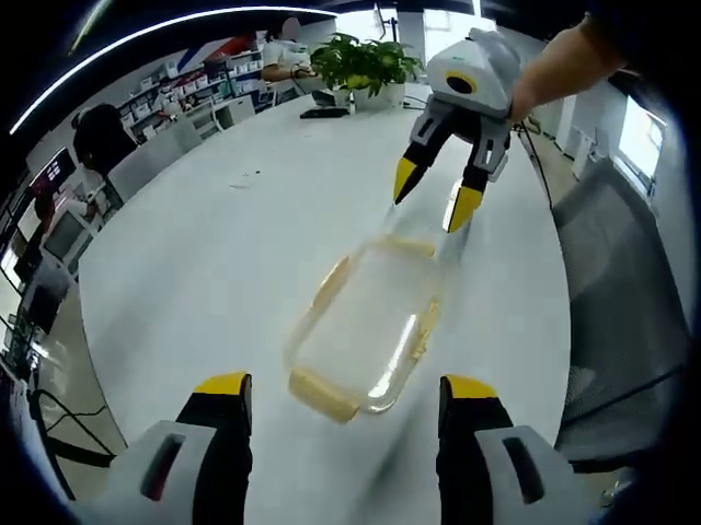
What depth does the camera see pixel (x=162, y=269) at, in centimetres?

Around 29.0 cm

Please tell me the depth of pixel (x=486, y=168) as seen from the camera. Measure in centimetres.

Around 16.6 cm

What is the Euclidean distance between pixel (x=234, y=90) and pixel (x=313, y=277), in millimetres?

Around 4488 mm

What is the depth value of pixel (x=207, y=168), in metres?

Around 0.514 m

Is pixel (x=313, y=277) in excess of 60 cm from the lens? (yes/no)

No

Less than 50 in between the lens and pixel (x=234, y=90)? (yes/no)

No

